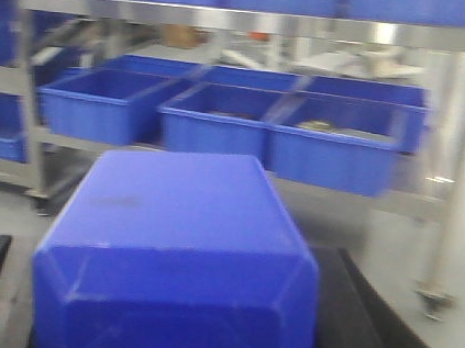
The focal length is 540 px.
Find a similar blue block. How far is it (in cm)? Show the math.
Location: (175, 296)
Edge pixels: (34, 300), (316, 300)
Apparent size = 316 - 34 = 282 px
Real size ~ 4.3 cm
Distance = focal length * real size / apparent size = 540 * 4.3 / 282 = 8.2 cm
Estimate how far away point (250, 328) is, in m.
0.076
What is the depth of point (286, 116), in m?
1.743
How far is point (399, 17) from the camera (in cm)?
148.4
